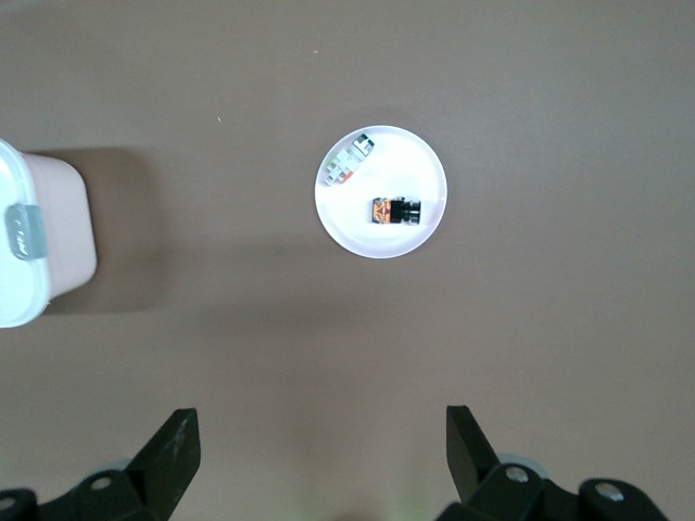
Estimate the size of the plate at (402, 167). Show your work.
True size ~ 18.4 cm
Opposite edges: (381, 126), (381, 257)
Size in pixels = 257 - 126 = 131 px
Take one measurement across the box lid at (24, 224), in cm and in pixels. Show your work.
True size ~ 20.1 cm
Opposite edges: (24, 162), (24, 323)
Size in pixels = 323 - 162 = 161 px
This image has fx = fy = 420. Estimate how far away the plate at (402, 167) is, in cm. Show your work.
Distance from the camera = focal length * true size / size in pixels = 420 * 18.4 / 131 = 59.0 cm
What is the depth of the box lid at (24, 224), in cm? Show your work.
Distance from the camera = focal length * true size / size in pixels = 420 * 20.1 / 161 = 52.4 cm
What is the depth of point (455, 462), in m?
0.133
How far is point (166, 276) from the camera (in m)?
0.657
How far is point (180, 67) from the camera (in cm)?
59.9
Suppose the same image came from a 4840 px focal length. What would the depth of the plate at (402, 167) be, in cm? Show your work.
Distance from the camera = focal length * true size / size in pixels = 4840 * 18.4 / 131 = 679.8 cm
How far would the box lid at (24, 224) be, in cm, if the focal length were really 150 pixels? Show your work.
Distance from the camera = focal length * true size / size in pixels = 150 * 20.1 / 161 = 18.7 cm
